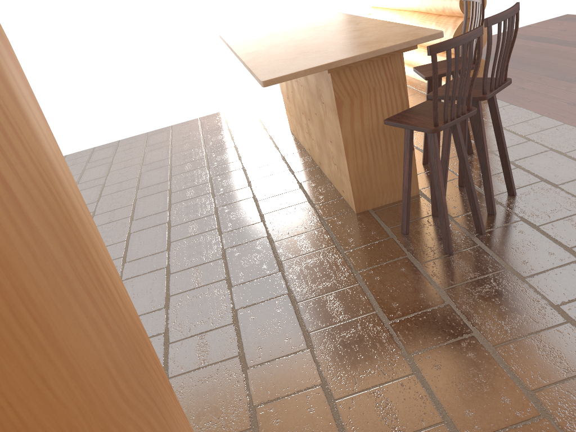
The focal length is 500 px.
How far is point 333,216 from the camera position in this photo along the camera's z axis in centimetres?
397

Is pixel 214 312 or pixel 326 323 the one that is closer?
pixel 326 323

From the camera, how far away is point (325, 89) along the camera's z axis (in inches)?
145

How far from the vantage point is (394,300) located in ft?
9.58

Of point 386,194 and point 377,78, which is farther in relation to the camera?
point 386,194

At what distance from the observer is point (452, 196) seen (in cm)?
384

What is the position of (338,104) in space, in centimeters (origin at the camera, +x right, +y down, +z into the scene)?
(36, -79, 353)

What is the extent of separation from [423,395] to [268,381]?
2.57ft

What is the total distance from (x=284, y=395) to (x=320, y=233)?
1.53m

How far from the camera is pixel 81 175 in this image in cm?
648

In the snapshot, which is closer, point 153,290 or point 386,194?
point 153,290

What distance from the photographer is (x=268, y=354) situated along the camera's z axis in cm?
276

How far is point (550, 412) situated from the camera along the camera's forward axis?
81.6 inches

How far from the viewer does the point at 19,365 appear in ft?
1.88

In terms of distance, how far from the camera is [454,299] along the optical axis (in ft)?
9.21

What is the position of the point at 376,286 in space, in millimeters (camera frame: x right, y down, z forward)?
(542, 434, 3068)

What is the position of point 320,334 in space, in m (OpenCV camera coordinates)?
(0.19, 0.67, 2.81)

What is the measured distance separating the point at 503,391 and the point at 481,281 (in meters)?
0.80

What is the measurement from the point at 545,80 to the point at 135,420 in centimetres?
612

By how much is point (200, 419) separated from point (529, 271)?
1.99 meters

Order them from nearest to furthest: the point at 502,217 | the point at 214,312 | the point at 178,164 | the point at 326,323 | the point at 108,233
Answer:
the point at 326,323, the point at 214,312, the point at 502,217, the point at 108,233, the point at 178,164

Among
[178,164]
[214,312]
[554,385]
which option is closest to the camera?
[554,385]

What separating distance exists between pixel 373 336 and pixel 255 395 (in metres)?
0.70
